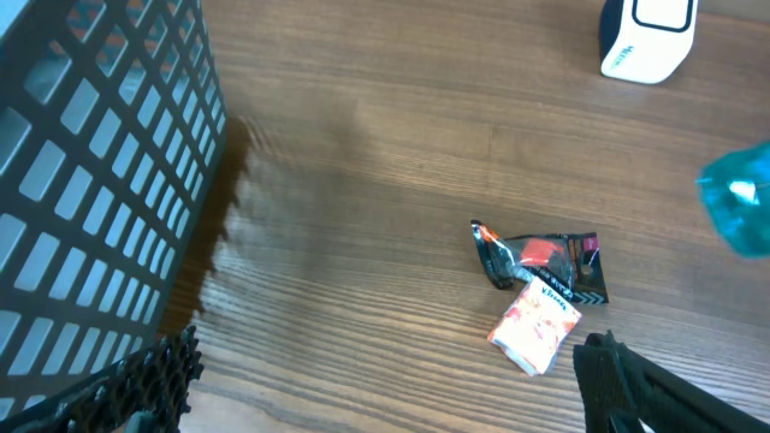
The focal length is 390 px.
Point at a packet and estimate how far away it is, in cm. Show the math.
Position in the image: (542, 318)
Endpoints: (512, 360), (560, 295)
Size in pixels = sqrt((560 - 512)^2 + (360 - 295)^2) = 81 px
Real size: about 7.4 cm
Depth = focal length * real size / size in pixels = 390 * 7.4 / 81 = 35.6 cm
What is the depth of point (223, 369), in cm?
34.1
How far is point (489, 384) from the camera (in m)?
0.353
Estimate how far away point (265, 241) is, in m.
0.389
